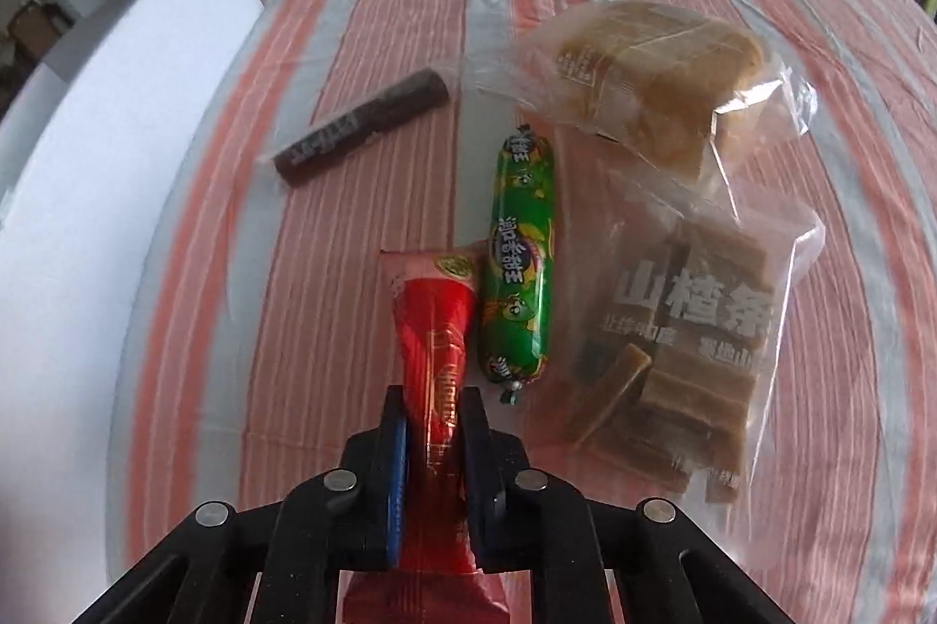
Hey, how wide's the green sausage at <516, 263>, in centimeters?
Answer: 2.1 cm
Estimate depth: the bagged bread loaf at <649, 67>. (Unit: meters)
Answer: 0.102 m
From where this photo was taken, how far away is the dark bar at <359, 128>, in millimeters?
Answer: 177 mm
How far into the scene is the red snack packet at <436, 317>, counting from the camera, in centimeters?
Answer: 11.3 cm
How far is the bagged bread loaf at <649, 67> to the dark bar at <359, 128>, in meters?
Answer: 0.124 m
